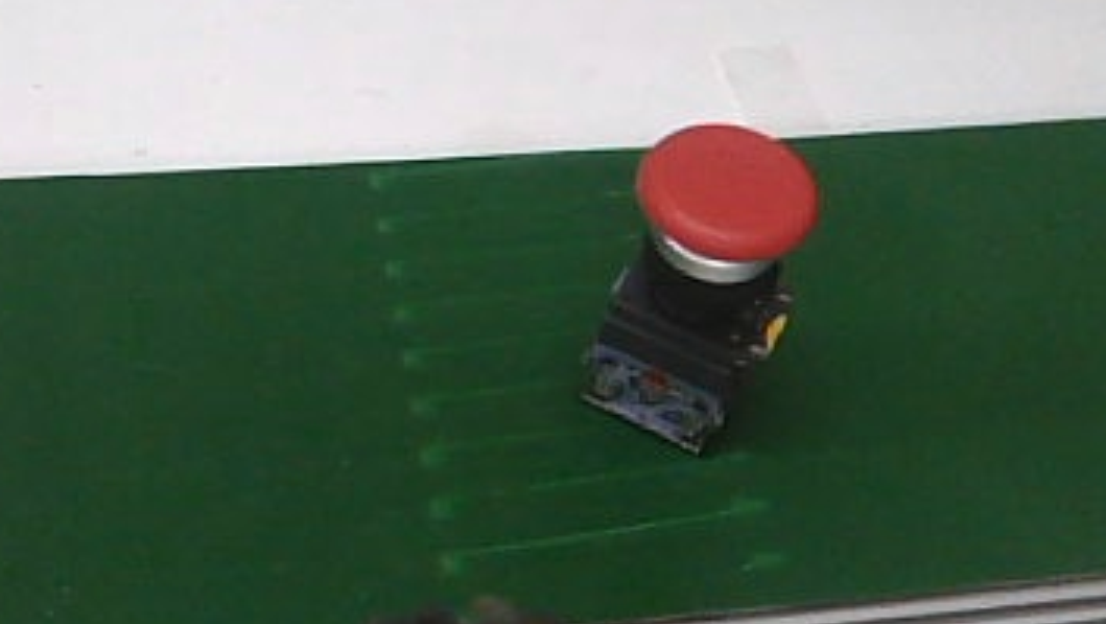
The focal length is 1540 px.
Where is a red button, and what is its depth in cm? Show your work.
Position in the image: (728, 192)
Endpoints: (637, 179), (817, 205)
Size in the image = √((817 − 637)² + (205 − 179)²) = 182 px
Real size ≈ 3.8 cm
Distance = focal length × real size ÷ size in the image = 1540 × 3.8 ÷ 182 = 32.2 cm
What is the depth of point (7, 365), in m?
0.37
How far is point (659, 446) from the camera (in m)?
0.37
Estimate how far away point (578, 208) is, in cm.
42.0
